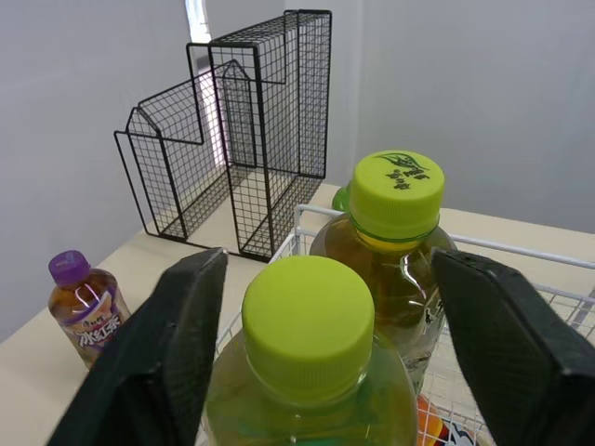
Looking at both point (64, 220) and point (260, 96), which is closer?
point (260, 96)

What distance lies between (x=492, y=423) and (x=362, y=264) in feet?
0.217

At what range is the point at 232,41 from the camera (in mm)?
404

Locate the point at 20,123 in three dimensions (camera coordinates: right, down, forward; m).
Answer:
(-0.417, -0.152, 0.540)

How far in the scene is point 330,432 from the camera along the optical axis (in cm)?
8.4

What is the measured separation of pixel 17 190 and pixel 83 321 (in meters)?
0.351

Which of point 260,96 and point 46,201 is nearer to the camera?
point 260,96

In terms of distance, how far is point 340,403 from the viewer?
84mm

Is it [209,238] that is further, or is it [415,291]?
[209,238]

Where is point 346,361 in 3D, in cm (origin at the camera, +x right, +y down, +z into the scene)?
(1.0, 2.8, 7.3)

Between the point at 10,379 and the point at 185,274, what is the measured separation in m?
0.462

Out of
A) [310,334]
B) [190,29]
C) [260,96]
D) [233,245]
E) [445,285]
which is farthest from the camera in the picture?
[190,29]

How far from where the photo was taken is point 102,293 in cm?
34.7

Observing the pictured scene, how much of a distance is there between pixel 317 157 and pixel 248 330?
69.5 cm

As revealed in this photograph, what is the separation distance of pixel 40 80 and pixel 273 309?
65.8 cm

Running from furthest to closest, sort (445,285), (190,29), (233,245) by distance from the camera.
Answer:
(190,29), (233,245), (445,285)

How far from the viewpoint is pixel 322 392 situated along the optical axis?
0.247ft

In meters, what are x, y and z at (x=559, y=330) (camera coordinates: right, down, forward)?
(0.045, 0.018, 0.062)

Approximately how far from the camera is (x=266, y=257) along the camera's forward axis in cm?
53.5

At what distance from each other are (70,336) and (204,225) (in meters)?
0.302

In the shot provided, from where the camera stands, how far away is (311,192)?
69.1 centimetres

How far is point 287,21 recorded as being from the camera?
0.562 m

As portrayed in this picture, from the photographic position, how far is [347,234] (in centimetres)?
13.9
